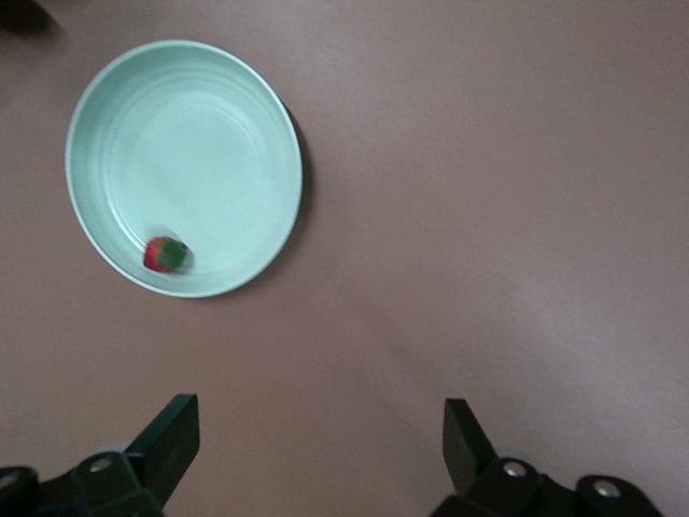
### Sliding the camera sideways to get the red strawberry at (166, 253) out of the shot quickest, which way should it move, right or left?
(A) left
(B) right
(B)

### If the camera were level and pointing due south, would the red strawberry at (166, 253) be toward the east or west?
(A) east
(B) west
(A)

